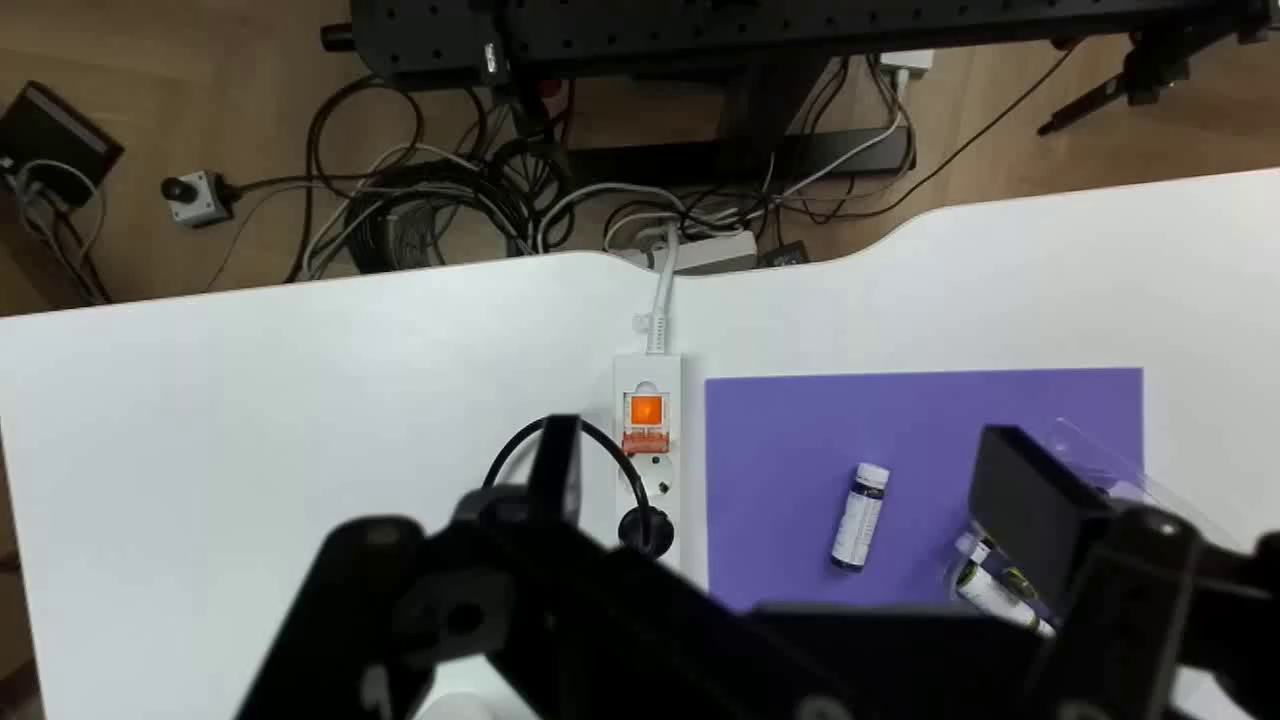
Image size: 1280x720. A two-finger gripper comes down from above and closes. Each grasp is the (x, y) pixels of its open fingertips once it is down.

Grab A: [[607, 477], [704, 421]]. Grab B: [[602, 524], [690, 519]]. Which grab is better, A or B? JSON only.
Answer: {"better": "A", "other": "off_balance"}

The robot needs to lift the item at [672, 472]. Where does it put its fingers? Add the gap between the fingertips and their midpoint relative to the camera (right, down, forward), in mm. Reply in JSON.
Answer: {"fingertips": [[585, 452], [692, 452]], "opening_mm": 80, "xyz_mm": [-4, 66, 546]}

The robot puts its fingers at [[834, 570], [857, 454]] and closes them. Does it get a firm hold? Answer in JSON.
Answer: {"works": true}

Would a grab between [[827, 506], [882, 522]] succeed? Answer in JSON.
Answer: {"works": true}

